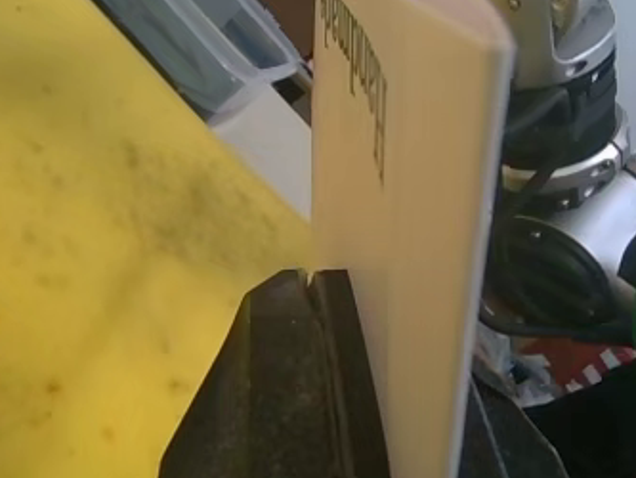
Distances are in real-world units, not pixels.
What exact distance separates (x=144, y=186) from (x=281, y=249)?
3.81 inches

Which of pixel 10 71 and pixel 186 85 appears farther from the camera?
pixel 186 85

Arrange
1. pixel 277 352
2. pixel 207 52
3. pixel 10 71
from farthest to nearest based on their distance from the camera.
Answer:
1. pixel 207 52
2. pixel 10 71
3. pixel 277 352

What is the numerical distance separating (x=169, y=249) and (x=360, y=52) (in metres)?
0.25

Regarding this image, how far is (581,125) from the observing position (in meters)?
0.31

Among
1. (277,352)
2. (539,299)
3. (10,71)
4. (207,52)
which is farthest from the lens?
(207,52)

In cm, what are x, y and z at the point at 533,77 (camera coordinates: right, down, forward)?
(7.7, -5.9, 27.9)

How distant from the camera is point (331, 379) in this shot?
0.07m

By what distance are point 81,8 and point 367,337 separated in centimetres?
37.6

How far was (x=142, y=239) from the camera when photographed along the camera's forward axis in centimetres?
30.4

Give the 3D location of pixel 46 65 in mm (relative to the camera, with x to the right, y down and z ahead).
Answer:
(-120, -77, 326)

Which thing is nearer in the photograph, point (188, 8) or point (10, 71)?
point (10, 71)

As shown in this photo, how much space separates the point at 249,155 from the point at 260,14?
0.422ft

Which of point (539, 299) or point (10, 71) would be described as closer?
point (10, 71)

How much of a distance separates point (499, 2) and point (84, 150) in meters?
0.17

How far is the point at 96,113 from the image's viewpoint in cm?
33.5

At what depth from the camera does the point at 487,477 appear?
0.207ft

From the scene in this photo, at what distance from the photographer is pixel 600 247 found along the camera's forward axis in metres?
0.35

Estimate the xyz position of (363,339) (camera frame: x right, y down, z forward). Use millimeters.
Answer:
(4, 9, 71)

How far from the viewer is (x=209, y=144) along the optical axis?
1.369 feet

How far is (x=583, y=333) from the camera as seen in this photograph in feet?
1.20

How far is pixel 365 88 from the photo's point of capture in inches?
2.77

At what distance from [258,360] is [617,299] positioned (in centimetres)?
31.8
